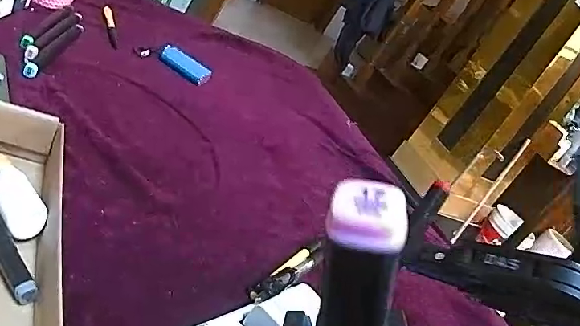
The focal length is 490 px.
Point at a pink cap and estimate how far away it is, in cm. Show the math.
Location: (367, 217)
Edges: (329, 208), (407, 224)
Apparent size = sqrt((407 - 329)^2 + (224 - 208)^2) = 80 px
Physical size: about 1.3 cm
Depth = focal length * physical size / apparent size = 490 * 1.3 / 80 = 8.0 cm
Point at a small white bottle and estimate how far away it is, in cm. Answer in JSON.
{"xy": [23, 209], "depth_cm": 23.9}
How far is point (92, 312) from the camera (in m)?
0.25
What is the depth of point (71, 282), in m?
0.26
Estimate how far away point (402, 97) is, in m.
3.56
